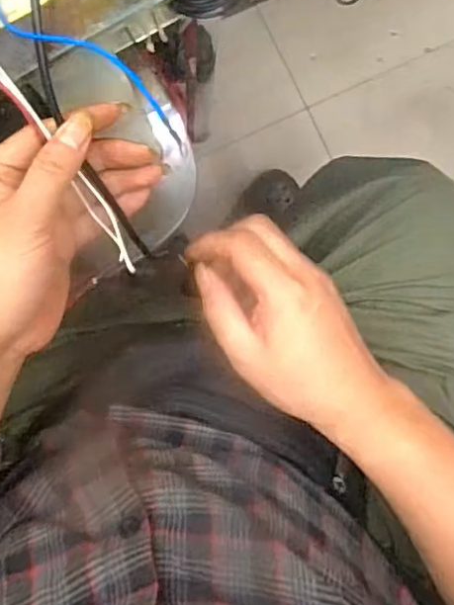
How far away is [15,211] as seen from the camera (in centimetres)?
30.5

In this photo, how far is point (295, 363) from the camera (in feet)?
1.286

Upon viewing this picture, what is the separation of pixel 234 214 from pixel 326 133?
0.239m

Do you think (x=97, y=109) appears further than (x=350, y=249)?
No

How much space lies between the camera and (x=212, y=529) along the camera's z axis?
14.39 inches

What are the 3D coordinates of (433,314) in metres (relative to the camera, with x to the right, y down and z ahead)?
(0.176, 0.006, 0.558)

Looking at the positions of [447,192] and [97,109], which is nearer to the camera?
[97,109]

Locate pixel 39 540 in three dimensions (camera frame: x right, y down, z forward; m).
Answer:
(-0.107, 0.131, 0.366)

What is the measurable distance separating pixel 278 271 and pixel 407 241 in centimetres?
23.4

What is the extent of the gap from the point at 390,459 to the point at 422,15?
1035mm

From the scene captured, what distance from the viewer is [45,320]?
341 millimetres

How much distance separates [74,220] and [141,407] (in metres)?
0.154

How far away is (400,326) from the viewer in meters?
0.563

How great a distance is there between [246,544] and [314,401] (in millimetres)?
89

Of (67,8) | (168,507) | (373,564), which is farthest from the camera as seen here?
(373,564)

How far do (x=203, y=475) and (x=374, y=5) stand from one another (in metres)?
1.040

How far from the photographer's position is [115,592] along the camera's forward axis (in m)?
0.335

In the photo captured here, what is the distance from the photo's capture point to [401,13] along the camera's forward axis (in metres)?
1.146

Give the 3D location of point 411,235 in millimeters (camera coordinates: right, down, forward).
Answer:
(168, -65, 580)

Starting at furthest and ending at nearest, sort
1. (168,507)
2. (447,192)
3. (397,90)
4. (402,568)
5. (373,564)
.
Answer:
(397,90), (447,192), (402,568), (373,564), (168,507)

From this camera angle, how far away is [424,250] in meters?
0.572

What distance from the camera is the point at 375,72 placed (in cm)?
116.1

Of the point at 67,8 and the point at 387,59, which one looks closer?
the point at 67,8
